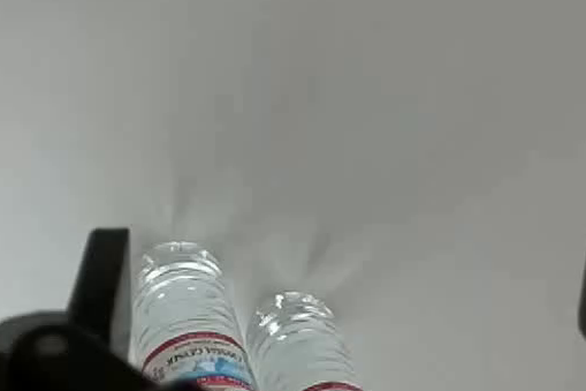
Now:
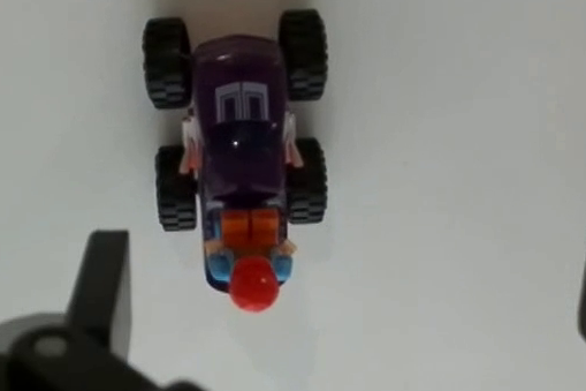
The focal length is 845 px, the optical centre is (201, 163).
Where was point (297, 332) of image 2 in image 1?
out of view
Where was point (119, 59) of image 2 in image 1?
out of view
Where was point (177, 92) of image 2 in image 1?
out of view
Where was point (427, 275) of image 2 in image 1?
out of view
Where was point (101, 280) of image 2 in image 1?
on the gripper
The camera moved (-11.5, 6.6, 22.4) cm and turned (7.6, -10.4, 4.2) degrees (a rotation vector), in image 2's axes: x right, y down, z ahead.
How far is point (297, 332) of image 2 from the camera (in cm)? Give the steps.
Same point in image 1: out of view, so can't triangulate
Depth ≈ 30.5 cm
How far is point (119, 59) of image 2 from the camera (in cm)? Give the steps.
Same point in image 1: out of view, so can't triangulate
Depth ≈ 27.0 cm
